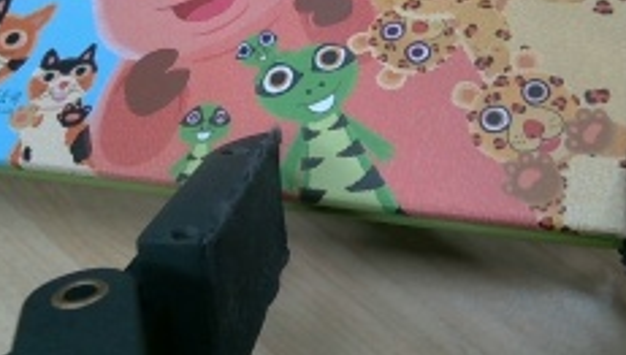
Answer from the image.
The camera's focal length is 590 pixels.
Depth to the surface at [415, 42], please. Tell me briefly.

About 10.5 cm.

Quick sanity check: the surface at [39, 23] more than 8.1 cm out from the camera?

yes

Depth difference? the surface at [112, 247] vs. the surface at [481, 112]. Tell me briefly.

About 3.6 cm.

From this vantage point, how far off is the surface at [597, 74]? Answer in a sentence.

The camera is 9.1 cm from the surface at [597, 74].

